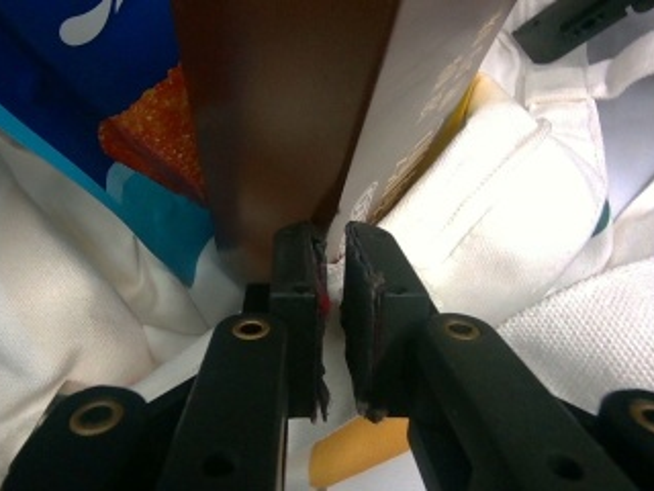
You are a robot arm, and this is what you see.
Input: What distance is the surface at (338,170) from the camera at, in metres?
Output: 0.080
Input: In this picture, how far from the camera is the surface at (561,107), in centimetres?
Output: 20.8
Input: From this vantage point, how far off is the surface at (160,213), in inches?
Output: 6.4
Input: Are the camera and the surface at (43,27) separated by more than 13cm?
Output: nope
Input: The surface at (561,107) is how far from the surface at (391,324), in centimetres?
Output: 17.7
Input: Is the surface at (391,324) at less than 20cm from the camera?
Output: yep
